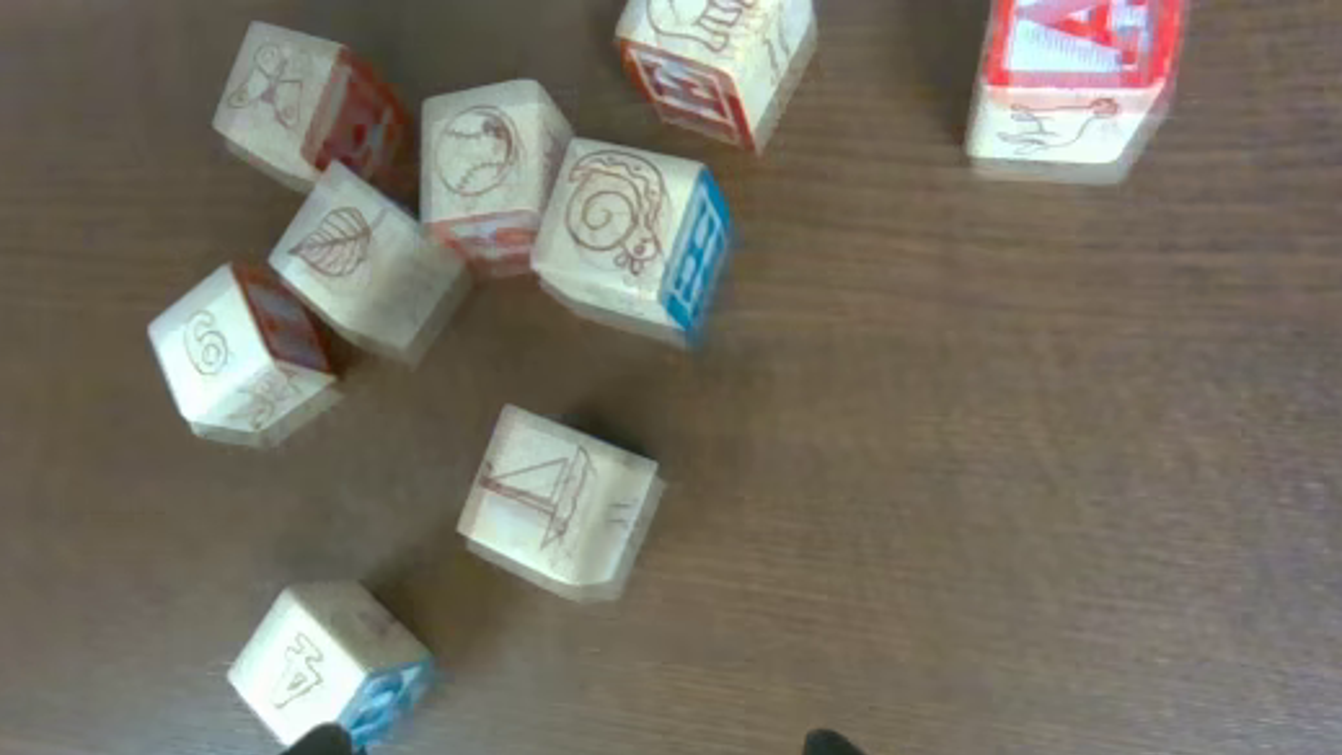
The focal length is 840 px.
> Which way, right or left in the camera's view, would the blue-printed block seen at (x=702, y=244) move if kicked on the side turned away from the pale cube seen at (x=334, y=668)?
Left.
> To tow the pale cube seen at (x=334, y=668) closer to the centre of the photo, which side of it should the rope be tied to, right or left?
Right.
